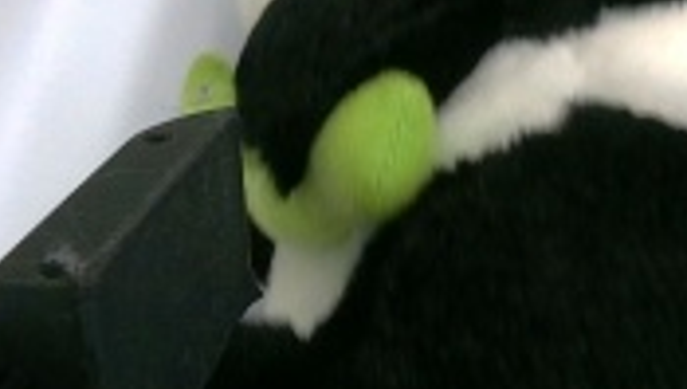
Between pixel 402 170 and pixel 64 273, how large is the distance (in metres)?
0.058

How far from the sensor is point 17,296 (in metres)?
0.070

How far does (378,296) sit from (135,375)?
0.152 ft

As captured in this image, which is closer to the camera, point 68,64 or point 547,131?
point 547,131

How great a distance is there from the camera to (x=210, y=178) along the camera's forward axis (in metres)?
0.093

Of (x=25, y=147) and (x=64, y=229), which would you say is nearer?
(x=64, y=229)

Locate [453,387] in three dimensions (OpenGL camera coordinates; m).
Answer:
(0.015, -0.025, -0.112)

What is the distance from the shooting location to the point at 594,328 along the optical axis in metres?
0.108

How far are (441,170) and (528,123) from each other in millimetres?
14

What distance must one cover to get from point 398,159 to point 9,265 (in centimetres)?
5.9

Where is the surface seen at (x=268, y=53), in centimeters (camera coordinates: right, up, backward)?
(-1.1, 2.2, -13.2)

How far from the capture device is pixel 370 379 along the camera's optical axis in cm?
11.7

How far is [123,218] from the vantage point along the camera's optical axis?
0.257ft

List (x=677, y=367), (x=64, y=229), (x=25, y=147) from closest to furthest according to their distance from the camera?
(x=64, y=229) → (x=677, y=367) → (x=25, y=147)

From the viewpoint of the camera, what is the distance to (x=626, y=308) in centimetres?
10.8

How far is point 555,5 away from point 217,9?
6.38 inches

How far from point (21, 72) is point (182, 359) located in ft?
0.642

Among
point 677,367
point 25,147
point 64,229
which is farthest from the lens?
point 25,147

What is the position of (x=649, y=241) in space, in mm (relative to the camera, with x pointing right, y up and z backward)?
(41, -6, -110)

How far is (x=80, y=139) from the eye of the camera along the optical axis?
25.2 centimetres

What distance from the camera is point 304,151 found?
0.127 meters

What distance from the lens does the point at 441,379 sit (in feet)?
0.371

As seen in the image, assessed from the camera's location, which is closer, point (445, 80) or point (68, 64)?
point (445, 80)
